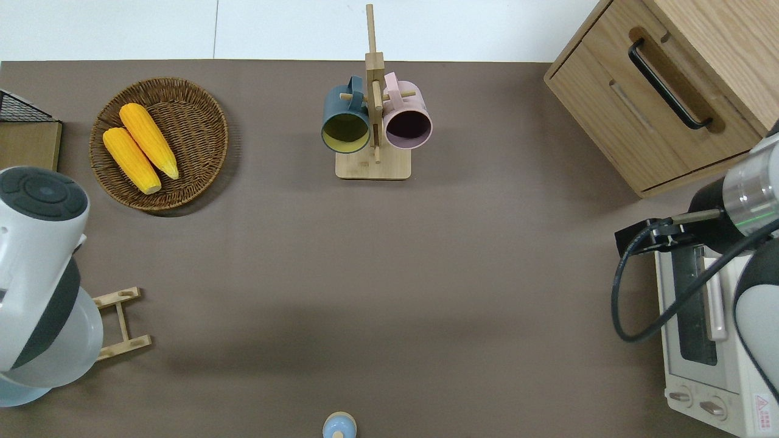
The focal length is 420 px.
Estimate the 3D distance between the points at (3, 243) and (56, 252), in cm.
3.7
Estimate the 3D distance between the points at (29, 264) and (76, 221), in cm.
5.2
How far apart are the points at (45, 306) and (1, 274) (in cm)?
4.1
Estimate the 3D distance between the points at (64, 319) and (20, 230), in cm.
8.8
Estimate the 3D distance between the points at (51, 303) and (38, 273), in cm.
2.9
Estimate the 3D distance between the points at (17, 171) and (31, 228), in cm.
6.0
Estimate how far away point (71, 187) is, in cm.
40.5
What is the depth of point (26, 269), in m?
0.36
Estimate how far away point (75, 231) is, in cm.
39.8
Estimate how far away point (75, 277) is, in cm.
40.9
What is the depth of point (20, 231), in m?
0.36
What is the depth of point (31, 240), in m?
0.36
